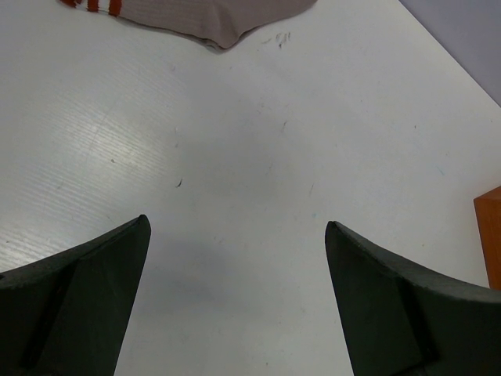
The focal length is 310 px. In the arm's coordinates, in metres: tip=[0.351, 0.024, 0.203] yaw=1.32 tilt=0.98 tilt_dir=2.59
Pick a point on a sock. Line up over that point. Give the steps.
Sock: pixel (218, 23)
Where the gripper would land: (171, 212)
Error right in the image: about 0.040 m
Error up in the image: about 0.205 m
Image right, in the arm's axes = (cos(yaw), sin(yaw)) = (cos(1.32), sin(1.32)) = (0.248, 0.969)
Image up, in the arm's axes = (-sin(yaw), cos(yaw)) = (-0.969, 0.248)
Move = error right * image right + error up * image up = 0.040 * (0.248, 0.969) + 0.205 * (-0.969, 0.248) = (-0.189, 0.090) m
New position = tip + move = (0.351, 0.024) + (-0.189, 0.090) = (0.162, 0.114) m
Distance to move = sqrt((-0.189)^2 + 0.090^2) = 0.209 m
Lined up before the move (within 0.02 m)? 0.209 >= 0.02, so no
